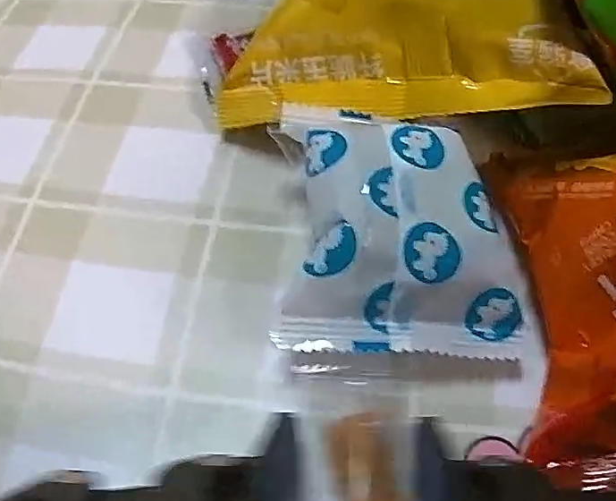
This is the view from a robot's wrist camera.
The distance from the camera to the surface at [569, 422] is 6 inches.
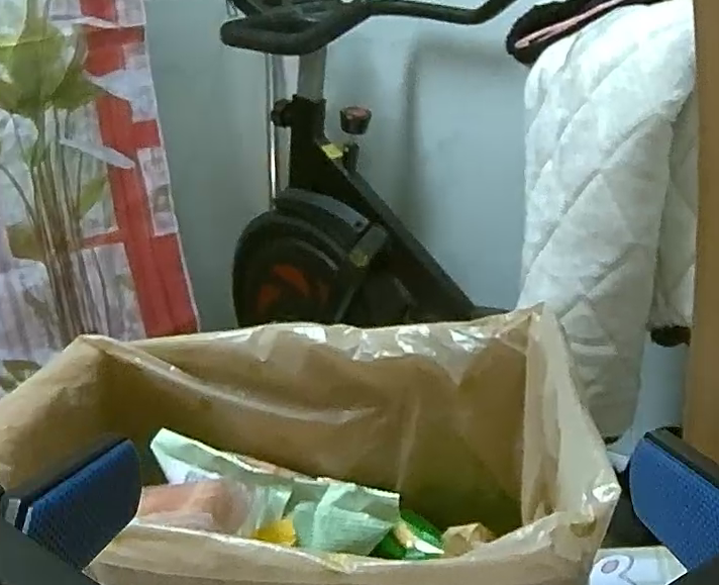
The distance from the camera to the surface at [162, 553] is 12 inches.
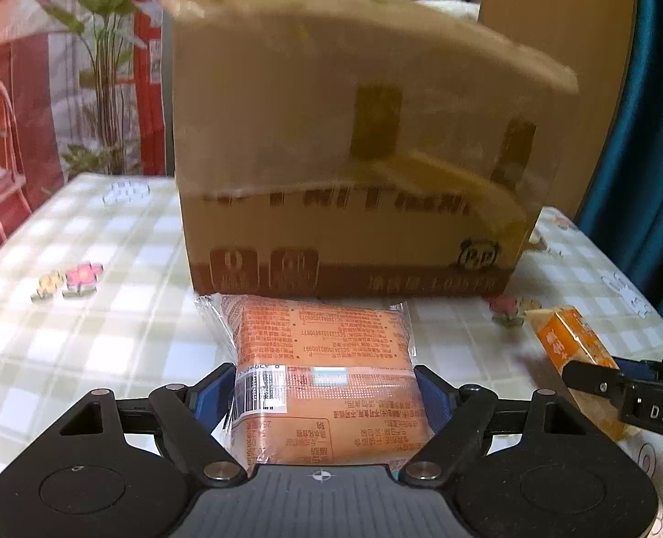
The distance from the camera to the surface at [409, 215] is 11 inches.
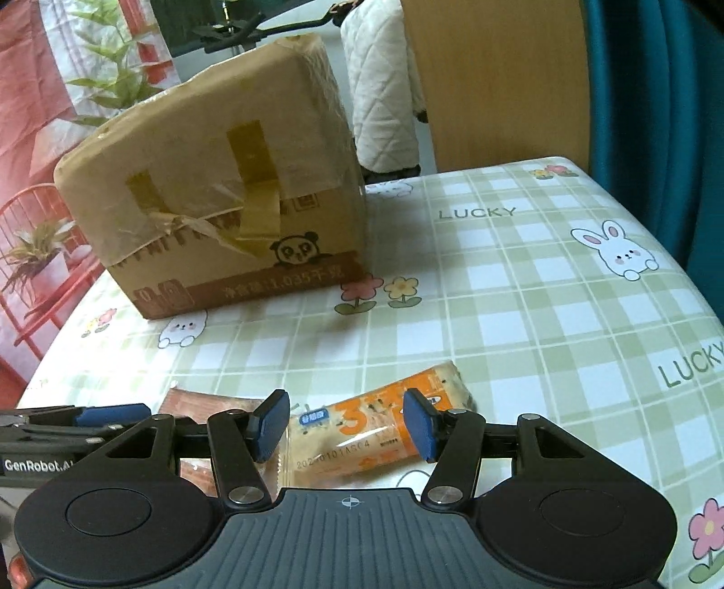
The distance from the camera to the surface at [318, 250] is 13 inches.
